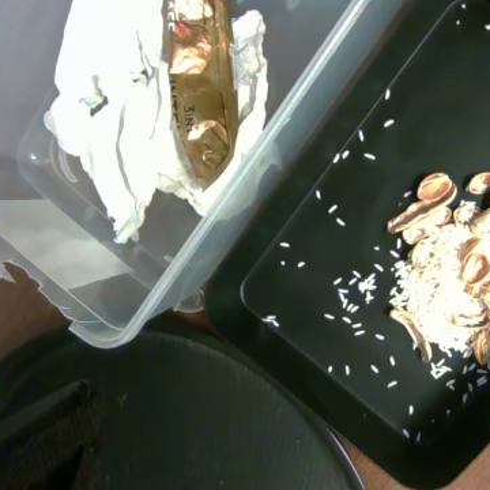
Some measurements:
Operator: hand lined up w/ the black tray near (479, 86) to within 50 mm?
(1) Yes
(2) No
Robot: (2) No
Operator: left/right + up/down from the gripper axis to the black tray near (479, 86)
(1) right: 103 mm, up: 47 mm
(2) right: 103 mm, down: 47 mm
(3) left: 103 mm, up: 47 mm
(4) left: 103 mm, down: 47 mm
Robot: (1) right: 103 mm, up: 47 mm
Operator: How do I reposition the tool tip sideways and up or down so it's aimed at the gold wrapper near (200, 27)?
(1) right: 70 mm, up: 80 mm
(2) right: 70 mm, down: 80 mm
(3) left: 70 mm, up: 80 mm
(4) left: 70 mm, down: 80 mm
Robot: (3) left: 70 mm, up: 80 mm
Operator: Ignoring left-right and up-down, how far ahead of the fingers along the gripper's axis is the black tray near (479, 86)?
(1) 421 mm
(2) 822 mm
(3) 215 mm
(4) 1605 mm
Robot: (3) 215 mm
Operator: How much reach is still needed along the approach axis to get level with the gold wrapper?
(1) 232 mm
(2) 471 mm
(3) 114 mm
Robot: (1) 232 mm
